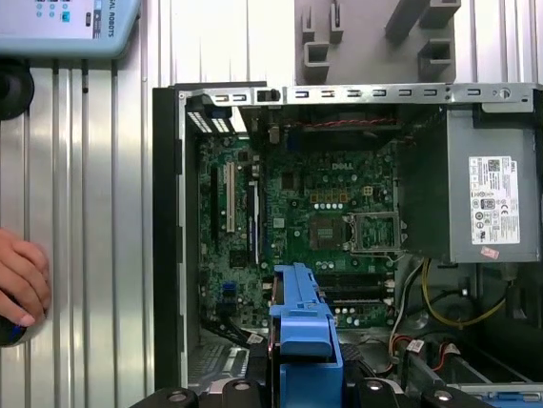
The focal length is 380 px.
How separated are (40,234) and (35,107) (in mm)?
171

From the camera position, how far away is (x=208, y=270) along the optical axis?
47.2 centimetres

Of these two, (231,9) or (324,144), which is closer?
(324,144)

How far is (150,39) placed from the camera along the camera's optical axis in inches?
20.27

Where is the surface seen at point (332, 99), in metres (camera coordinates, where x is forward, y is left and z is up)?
(0.323, -0.052, 0.088)

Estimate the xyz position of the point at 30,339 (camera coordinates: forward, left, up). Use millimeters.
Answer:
(495, 319, -180)

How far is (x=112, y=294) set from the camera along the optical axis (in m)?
0.497

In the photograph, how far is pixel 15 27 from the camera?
19.30 inches

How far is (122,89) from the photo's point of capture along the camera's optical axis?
0.512 m

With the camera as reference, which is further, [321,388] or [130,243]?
[130,243]

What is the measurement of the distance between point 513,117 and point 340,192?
0.666 feet

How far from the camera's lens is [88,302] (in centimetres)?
49.8

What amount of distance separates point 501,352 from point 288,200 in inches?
11.50

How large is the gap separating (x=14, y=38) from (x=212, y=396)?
1.814 feet

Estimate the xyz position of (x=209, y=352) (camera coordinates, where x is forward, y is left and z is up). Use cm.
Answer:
(43.6, 7.3, -17.3)

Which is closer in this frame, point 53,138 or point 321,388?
point 321,388

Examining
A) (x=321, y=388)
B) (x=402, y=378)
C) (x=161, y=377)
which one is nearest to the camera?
(x=321, y=388)

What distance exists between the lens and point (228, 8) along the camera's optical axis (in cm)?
51.4

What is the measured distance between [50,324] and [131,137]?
27.1 cm

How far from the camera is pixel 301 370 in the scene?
0.415 feet

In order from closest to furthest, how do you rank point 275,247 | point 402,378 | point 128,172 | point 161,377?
1. point 161,377
2. point 402,378
3. point 275,247
4. point 128,172

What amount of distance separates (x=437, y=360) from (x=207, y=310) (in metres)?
0.275

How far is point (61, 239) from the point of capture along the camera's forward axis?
1.649 ft
